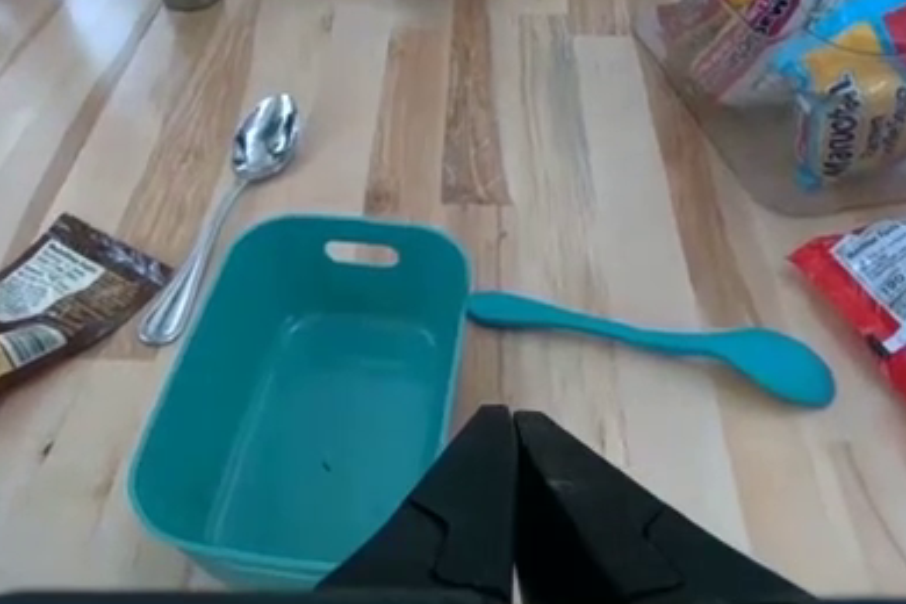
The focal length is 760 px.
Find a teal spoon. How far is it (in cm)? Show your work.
Pixel: (781, 365)
Edge pixels: (486, 292), (833, 379)
Size in the image = √((833 - 486)² + (379 - 292)²) = 358 px
Real size ≈ 16.6 cm
Depth = focal length × real size / size in the image = 760 × 16.6 / 358 = 35.2 cm
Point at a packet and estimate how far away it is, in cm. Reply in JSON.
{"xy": [75, 286], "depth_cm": 38.4}
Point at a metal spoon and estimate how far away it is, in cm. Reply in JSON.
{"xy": [265, 142], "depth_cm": 44.2}
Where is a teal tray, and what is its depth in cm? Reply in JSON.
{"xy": [296, 426], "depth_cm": 33.0}
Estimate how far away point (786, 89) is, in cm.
38.3
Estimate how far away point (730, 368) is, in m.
0.36
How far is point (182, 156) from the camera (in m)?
0.46
